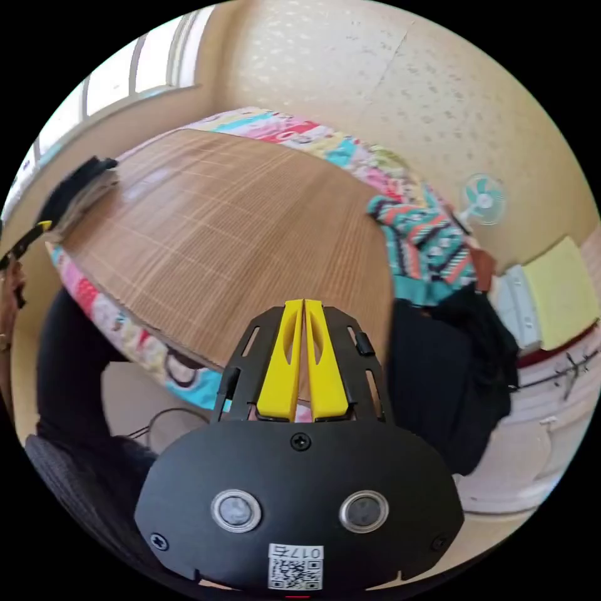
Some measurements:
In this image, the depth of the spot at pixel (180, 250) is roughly 35 centimetres.
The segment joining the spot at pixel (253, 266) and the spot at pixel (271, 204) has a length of 24 centimetres.
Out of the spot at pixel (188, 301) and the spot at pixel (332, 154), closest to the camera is the spot at pixel (188, 301).
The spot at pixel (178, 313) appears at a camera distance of 30 centimetres.
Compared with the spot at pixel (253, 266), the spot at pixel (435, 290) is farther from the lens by 13 centimetres.
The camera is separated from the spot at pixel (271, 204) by 48 centimetres.
